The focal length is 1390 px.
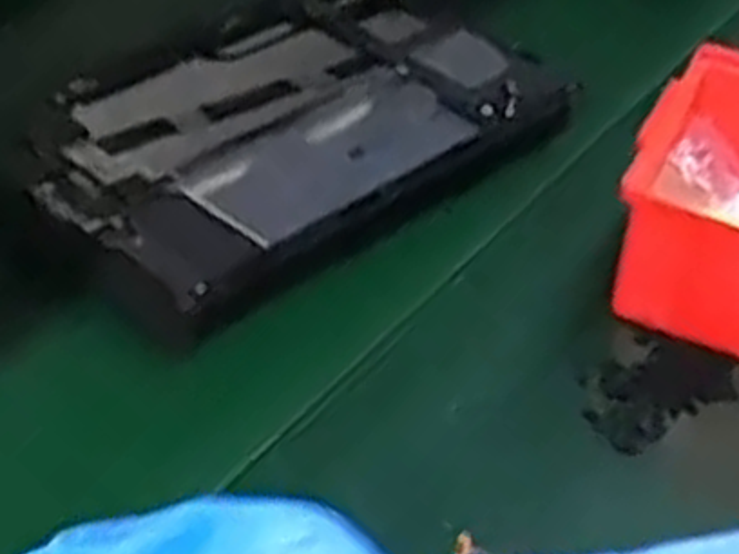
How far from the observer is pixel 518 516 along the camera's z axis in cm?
48.3

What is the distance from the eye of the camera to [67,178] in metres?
0.579

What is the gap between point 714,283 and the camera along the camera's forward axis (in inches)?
20.19

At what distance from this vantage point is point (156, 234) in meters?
0.559

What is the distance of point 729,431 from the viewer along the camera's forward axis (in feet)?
1.685

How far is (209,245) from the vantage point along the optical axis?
55.3cm

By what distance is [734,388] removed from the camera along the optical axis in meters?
0.528

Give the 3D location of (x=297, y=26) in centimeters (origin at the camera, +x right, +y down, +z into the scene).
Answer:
(-3.3, -12.0, 68.0)

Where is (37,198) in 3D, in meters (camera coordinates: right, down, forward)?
(-0.129, -0.031, 0.566)

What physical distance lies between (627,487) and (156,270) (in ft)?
0.639

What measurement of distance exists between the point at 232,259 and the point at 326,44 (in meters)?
0.165

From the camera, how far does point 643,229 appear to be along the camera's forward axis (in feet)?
1.676

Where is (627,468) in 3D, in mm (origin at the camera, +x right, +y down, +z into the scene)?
(93, 69, 496)

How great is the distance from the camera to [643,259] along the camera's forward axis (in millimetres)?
521
